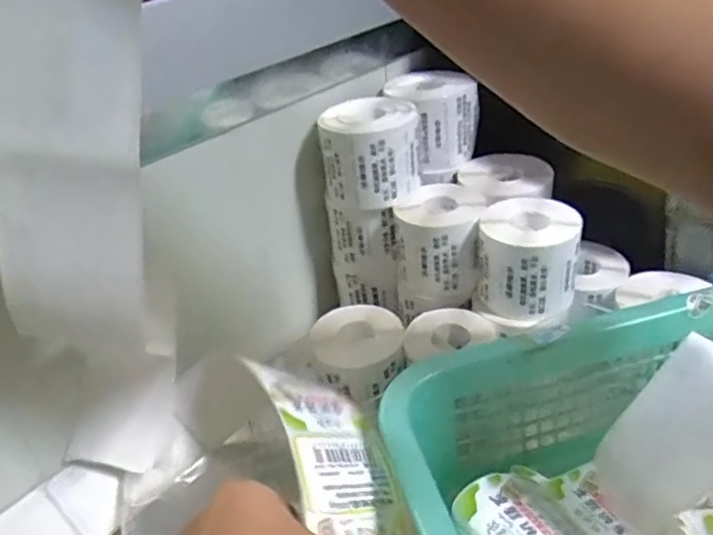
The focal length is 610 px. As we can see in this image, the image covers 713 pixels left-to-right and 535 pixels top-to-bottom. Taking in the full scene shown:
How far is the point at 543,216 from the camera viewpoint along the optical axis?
42.2cm

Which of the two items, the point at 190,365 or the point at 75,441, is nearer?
the point at 75,441

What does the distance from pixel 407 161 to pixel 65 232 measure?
260mm

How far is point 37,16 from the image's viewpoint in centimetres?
21.7

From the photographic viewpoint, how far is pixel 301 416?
33.3 centimetres

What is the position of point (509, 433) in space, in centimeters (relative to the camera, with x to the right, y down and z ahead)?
(9.6, 10.4, 38.0)

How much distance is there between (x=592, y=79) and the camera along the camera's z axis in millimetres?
219

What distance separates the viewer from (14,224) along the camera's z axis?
24.9 cm

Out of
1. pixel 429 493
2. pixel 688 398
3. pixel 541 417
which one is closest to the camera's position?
pixel 429 493

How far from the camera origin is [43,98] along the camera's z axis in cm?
22.9

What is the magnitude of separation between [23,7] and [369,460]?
0.258 metres

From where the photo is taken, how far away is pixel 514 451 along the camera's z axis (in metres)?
0.385

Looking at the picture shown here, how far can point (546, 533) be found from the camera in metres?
0.278

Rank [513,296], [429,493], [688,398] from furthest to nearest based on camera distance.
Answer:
[513,296]
[688,398]
[429,493]

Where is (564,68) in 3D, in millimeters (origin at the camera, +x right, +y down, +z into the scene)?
(76, -72, 221)

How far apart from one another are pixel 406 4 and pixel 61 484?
14.52 inches

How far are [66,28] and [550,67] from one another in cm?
17.8

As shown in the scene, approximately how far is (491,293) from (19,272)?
29.5cm

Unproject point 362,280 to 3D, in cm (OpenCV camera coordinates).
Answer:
(0.5, 1.1, 50.1)

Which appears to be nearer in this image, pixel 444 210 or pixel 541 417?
pixel 541 417

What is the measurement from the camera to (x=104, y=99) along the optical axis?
232 millimetres

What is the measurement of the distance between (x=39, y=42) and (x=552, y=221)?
1.058ft
